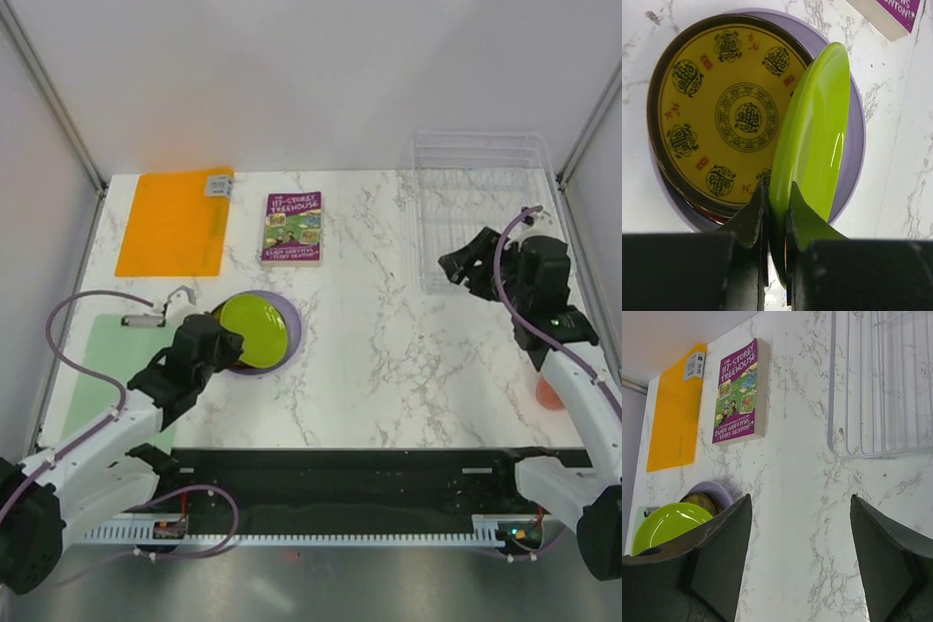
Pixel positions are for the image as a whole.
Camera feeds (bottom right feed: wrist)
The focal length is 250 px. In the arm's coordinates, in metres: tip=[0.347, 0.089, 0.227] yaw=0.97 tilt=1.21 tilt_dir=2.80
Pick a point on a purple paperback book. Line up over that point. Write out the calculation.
Purple paperback book: pixel (737, 392)
Spot straight below the gripper: (897, 518)
Error right in the image ≈ -0.279 m
Error up in the image ≈ 0.260 m
Image right, in the arm's axes = (cos(yaw), sin(yaw)) = (cos(0.97), sin(0.97)) = (0.565, 0.825)
Image up, in the arm's axes = (-sin(yaw), cos(yaw)) = (-0.825, 0.565)
Move = error right × image right + error up × image up = -0.279 × (0.565, 0.825) + 0.260 × (-0.825, 0.565) = (-0.372, -0.083) m
Target = tip + move = (0.347, 0.089) + (-0.372, -0.083) = (-0.025, 0.006) m
Length of the move = √((-0.372)² + (-0.083)²) = 0.381 m
Already lined up (within 0.02 m)? 0.381 ≥ 0.02, so no
